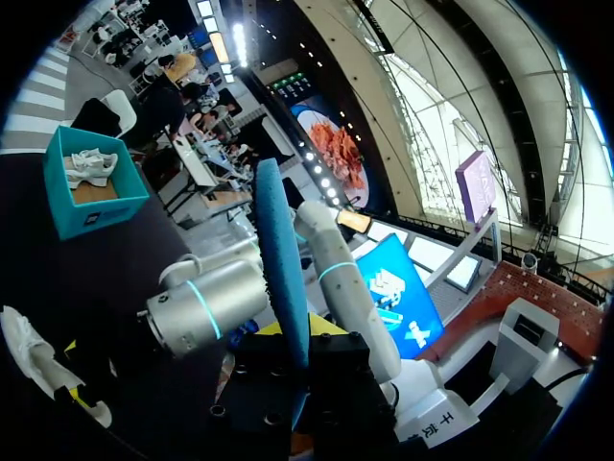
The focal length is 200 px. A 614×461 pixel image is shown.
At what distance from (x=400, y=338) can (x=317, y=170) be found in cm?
605.1

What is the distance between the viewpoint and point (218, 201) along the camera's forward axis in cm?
282.6

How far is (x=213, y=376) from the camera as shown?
52.1 cm

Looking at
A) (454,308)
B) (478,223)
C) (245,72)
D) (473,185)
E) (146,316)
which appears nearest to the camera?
(146,316)

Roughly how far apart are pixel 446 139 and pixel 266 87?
236.56 inches

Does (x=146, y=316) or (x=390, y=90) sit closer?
(x=146, y=316)

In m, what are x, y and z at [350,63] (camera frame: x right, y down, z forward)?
(1.290, -4.843, 4.104)

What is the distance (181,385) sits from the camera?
0.377m

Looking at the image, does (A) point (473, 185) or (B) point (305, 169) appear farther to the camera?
(B) point (305, 169)

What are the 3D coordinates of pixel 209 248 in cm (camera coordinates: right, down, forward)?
(-144.8, 19.5, 284.5)

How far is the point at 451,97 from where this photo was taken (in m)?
3.048

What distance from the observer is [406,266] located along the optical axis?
1.347m

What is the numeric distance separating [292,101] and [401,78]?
371.0cm

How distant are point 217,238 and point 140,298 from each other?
3.045 metres

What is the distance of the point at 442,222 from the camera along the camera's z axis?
465.5cm

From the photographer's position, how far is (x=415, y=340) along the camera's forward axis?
1.325m

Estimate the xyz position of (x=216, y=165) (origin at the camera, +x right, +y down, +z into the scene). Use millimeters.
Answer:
(-1505, -1184, 3076)

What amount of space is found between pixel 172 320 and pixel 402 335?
162.3 cm

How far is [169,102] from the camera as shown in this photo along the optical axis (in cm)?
116.0

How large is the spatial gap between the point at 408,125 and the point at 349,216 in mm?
3390

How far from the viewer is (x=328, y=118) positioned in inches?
238.91

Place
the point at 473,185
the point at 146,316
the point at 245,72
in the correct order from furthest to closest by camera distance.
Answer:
the point at 245,72 > the point at 473,185 > the point at 146,316
